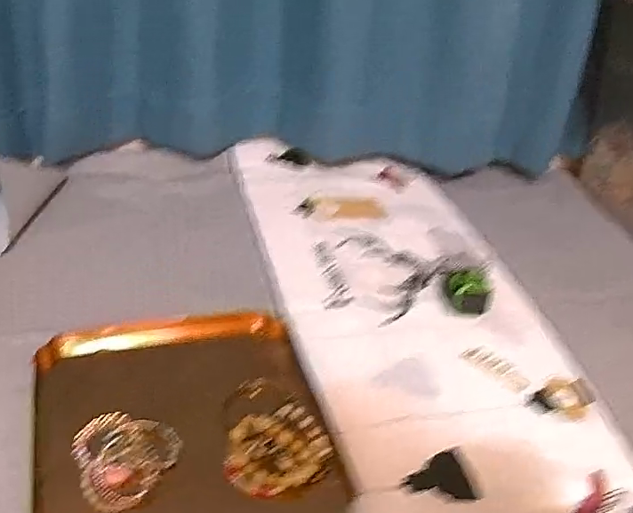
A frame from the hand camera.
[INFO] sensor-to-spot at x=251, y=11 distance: 78 cm
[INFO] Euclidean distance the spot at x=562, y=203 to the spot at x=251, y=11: 62 cm
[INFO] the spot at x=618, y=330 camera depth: 65 cm
